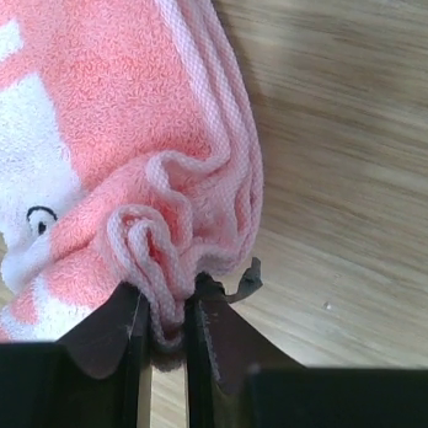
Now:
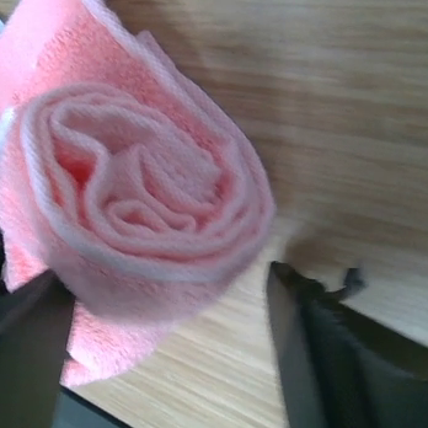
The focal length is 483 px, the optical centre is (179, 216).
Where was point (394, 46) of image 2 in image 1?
out of view
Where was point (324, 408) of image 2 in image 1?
on the gripper
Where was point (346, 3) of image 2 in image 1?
out of view
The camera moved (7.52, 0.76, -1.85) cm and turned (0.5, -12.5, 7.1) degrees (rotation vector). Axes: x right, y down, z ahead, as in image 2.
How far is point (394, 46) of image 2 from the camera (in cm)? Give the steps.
Match in image 1: out of view, so can't triangulate
Depth by eye ≈ 10.2 cm
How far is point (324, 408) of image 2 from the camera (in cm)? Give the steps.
Match in image 1: it moves with the camera, so can't triangulate
Depth by eye ≈ 9.2 cm
